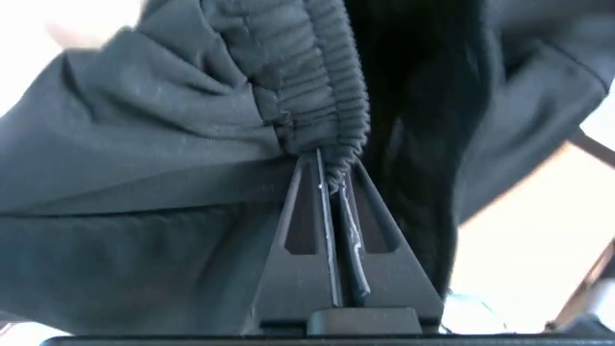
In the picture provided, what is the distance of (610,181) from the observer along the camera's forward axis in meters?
1.29

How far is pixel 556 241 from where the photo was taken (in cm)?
119.8

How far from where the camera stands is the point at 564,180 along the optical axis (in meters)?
1.31

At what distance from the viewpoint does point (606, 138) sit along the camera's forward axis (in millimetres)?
1258

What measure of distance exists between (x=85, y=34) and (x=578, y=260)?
1.68m

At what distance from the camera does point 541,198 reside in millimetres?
1284

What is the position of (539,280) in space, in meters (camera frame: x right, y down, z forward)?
(0.866, 0.395, 1.139)

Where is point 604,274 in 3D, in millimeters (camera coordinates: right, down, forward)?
(342, 115, 353)

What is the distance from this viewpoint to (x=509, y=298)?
1111 mm

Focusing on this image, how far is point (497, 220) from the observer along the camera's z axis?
126.0 cm

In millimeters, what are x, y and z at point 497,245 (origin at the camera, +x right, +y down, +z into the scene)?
(753, 283, 1213)

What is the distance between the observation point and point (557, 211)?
1250mm

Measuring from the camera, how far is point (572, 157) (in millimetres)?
1348
